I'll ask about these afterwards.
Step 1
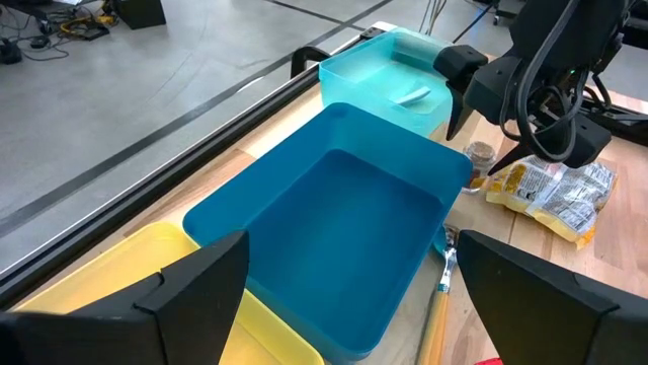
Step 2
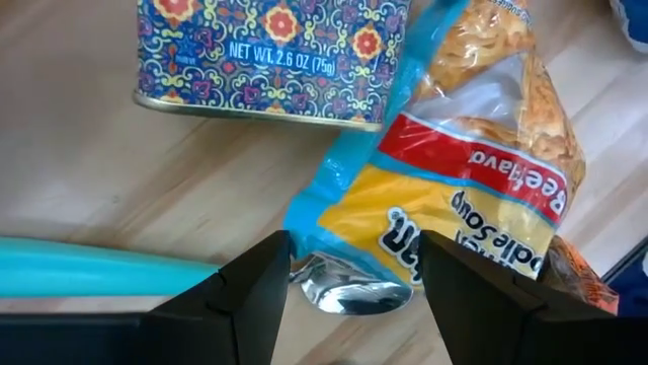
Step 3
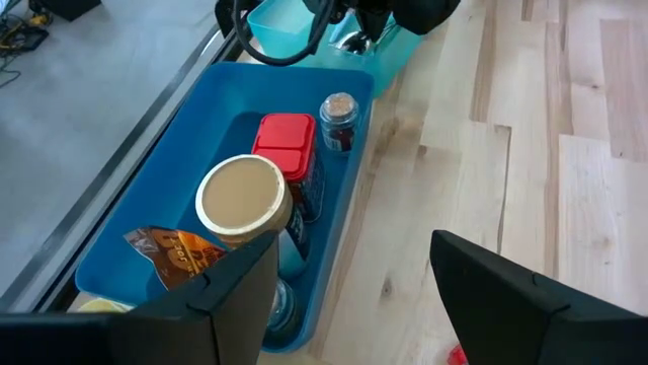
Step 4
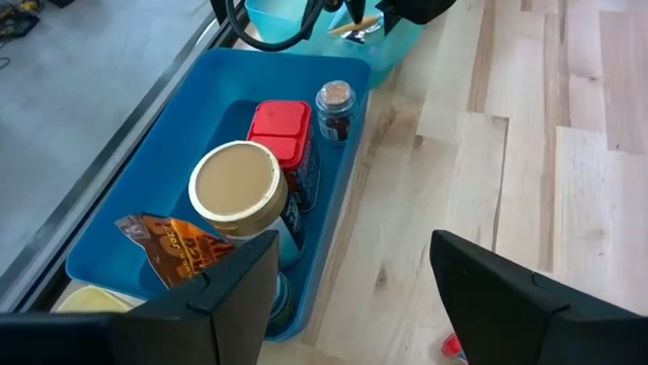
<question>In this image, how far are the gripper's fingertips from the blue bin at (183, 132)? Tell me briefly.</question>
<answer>11.4 inches, roughly.</answer>
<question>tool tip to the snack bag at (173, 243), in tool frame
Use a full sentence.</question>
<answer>4.2 inches left, 2.0 inches down and 3.3 inches forward to get there.</answer>
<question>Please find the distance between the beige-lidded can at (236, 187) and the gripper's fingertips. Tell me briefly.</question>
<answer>Around 4.7 inches to the beige-lidded can at (236, 187).</answer>
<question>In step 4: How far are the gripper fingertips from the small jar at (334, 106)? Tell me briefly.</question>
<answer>Approximately 8.3 inches.</answer>
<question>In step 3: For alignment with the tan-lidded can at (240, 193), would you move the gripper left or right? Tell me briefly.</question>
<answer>left</answer>
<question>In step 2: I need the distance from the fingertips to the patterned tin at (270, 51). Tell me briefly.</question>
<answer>2.6 inches in a straight line.</answer>
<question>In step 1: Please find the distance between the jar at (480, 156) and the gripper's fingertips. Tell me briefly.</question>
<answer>approx 13.1 inches</answer>
